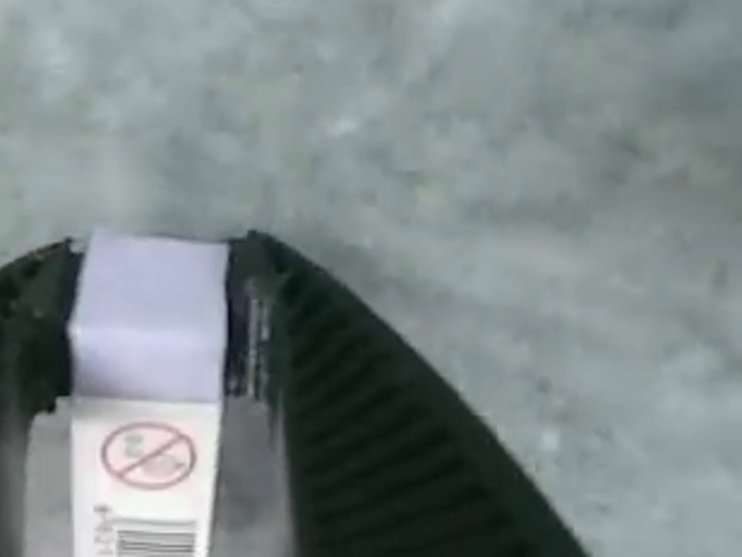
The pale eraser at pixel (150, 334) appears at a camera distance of 0.116 m.
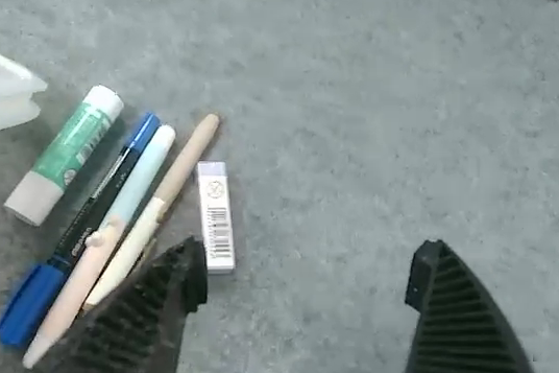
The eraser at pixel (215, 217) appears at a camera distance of 0.250 m.
